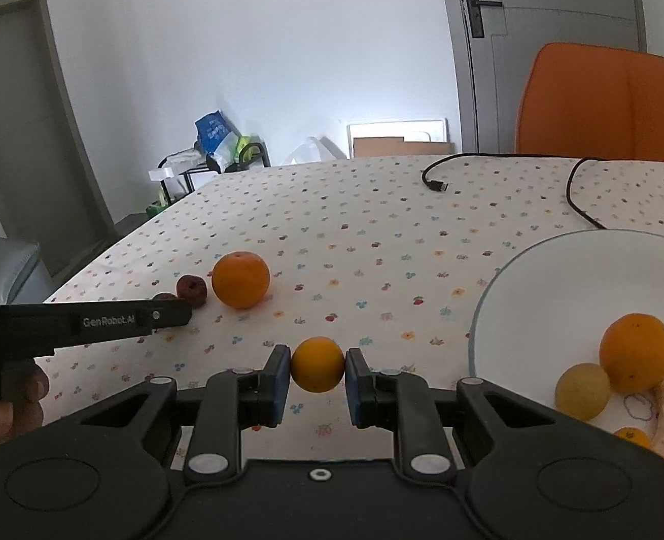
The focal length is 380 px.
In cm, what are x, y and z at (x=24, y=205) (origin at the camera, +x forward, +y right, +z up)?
(183.3, -198.7, 41.5)

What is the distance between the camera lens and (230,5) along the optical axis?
148.3 centimetres

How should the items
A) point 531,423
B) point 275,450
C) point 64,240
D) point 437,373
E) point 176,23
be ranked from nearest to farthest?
1. point 531,423
2. point 275,450
3. point 437,373
4. point 176,23
5. point 64,240

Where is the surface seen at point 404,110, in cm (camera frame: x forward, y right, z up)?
(155.3, 32.3, 69.9)

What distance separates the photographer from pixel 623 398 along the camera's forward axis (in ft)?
0.44

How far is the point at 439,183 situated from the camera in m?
0.38

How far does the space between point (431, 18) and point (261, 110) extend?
3.094ft

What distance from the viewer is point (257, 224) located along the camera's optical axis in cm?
38.7

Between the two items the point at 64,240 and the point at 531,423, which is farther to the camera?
the point at 64,240

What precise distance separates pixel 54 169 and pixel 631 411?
2842 mm

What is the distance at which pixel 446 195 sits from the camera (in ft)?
1.19

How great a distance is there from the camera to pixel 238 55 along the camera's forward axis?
1634 millimetres

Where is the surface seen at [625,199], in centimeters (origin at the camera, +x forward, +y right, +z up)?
(29.2, 29.4, 7.0)

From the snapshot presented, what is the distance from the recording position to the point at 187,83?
5.930 ft

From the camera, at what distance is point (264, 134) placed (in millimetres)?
1852

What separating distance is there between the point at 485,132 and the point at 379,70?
527 mm

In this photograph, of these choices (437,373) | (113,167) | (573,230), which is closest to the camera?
(437,373)

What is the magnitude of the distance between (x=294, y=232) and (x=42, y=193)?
8.236 ft

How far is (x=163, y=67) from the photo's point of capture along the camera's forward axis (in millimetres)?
1787

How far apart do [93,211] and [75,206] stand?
0.16 m

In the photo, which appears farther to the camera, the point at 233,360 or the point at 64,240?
the point at 64,240

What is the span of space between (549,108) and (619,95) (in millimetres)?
161

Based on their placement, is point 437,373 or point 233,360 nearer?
point 437,373
